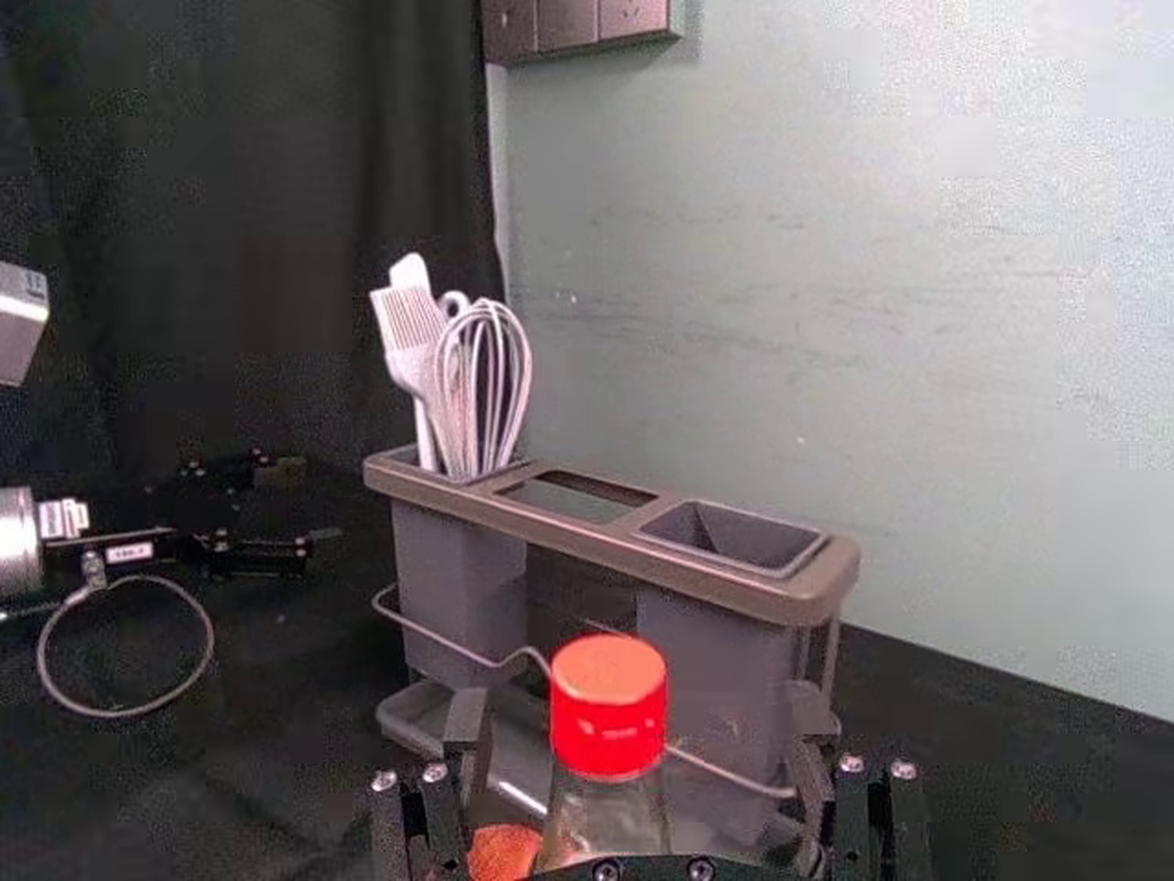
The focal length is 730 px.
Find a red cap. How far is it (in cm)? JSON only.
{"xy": [609, 680], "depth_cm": 17.2}
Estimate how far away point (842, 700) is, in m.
0.435
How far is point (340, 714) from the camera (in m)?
0.418
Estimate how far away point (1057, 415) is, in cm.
66.1
